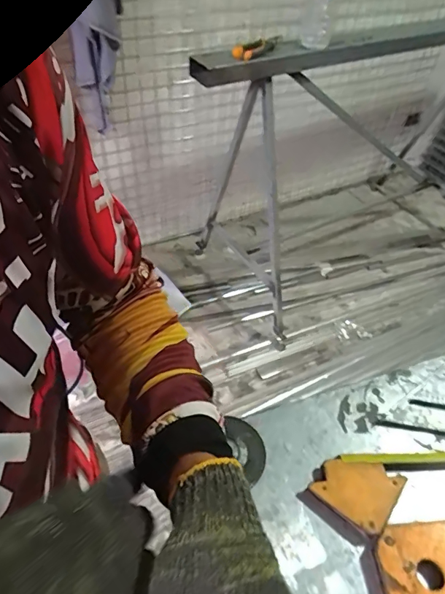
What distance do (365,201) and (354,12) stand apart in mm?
849

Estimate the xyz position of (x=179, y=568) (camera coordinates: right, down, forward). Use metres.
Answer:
(-0.023, 0.143, 0.232)

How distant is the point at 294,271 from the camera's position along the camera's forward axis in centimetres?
185.4

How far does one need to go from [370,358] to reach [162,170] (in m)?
1.096

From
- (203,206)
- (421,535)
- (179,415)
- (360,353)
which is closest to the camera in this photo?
(179,415)

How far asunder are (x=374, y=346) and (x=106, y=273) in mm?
1476

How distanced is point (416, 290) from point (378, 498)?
5.041 feet

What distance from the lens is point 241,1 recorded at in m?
1.299

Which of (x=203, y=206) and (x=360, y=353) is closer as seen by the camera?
(x=360, y=353)

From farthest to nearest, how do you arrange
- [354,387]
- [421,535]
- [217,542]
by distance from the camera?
[354,387]
[421,535]
[217,542]

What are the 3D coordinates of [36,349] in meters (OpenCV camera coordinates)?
(-0.120, 0.034, 0.284)

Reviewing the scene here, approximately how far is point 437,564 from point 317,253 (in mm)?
1581

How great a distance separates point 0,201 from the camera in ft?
0.758

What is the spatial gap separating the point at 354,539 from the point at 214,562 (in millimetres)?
303

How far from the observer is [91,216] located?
31.9 cm

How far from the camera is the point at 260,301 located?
5.551 feet

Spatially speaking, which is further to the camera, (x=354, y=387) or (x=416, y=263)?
(x=416, y=263)

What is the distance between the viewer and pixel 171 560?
237 millimetres

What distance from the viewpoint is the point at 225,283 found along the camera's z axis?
1.812 metres

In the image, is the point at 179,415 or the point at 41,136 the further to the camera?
the point at 179,415

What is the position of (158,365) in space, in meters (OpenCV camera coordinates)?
(-0.051, 0.055, 0.349)

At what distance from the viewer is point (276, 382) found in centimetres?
156.3

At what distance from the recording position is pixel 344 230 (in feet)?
6.975
